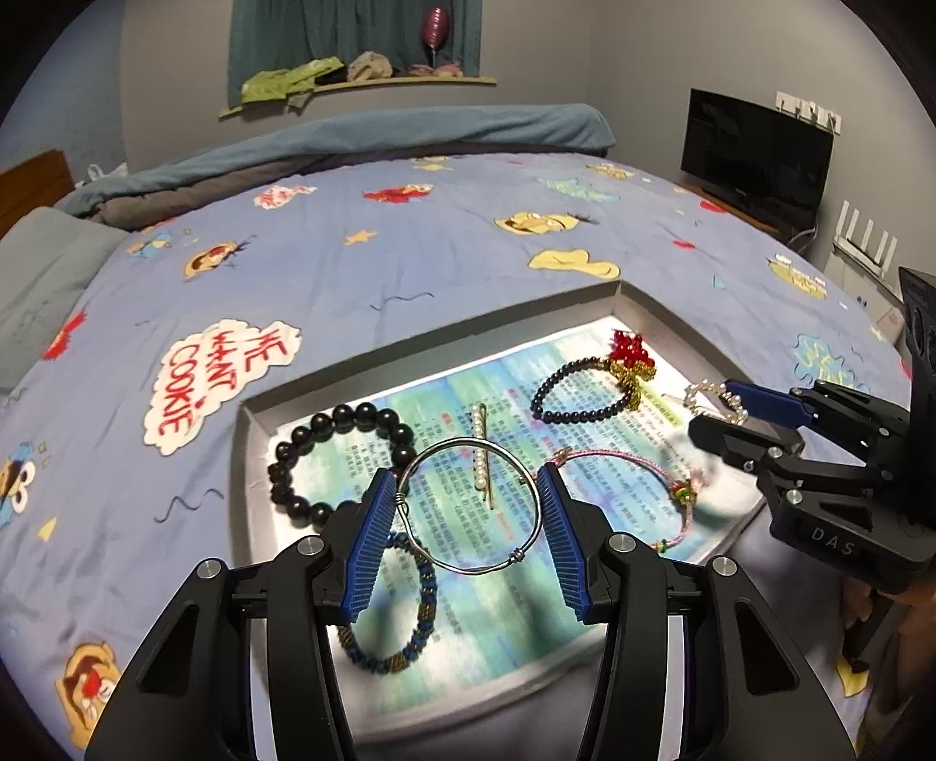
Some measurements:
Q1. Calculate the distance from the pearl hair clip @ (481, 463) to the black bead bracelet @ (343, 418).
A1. 8.6 cm

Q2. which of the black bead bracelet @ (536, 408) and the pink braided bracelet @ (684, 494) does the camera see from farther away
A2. the black bead bracelet

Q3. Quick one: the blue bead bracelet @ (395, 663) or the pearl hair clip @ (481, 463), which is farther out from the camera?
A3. the pearl hair clip

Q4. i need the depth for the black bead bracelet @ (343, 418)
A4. 20.7 cm

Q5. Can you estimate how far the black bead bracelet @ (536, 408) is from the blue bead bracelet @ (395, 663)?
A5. 15.9 cm

